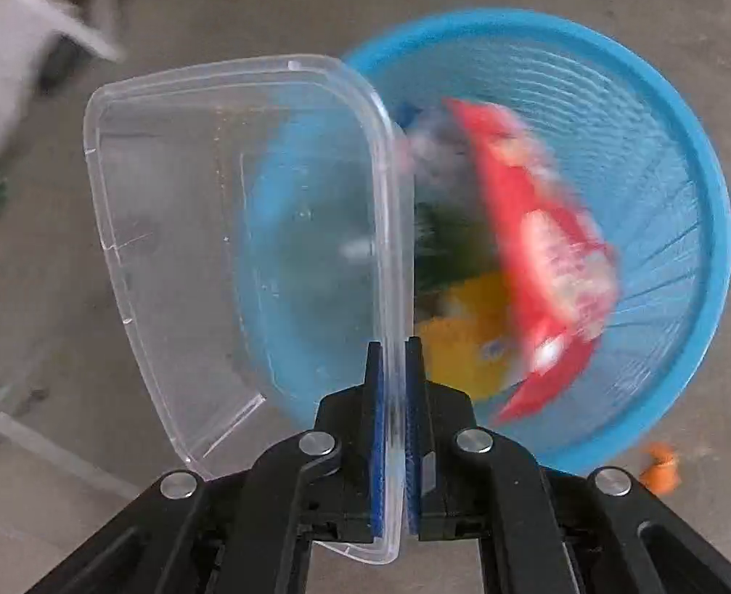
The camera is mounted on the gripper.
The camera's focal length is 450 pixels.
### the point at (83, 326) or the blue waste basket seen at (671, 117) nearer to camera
The blue waste basket seen at (671, 117)

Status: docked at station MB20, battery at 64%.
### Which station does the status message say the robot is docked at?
It says the robot is docked at station MB20.

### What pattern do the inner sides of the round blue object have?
Thin ribs or slats

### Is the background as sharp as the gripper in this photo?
No, the background is blurry while the gripper looks fairly sharp.

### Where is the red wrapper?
The red wrapper is inside the blue basket.

